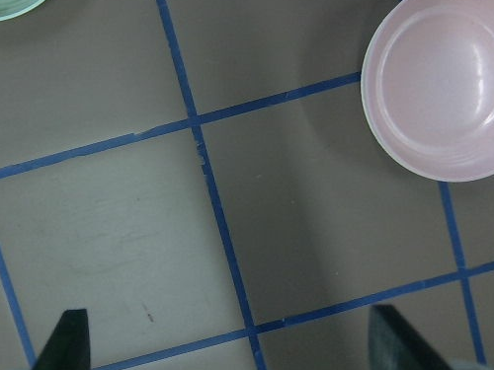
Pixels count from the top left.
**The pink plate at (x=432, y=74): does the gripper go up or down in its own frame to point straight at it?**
Shift up.

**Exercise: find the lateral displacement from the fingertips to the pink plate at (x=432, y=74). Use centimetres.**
23.6 centimetres to the right, roughly.

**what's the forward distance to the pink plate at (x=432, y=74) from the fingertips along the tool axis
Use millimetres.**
That'd be 320 millimetres.

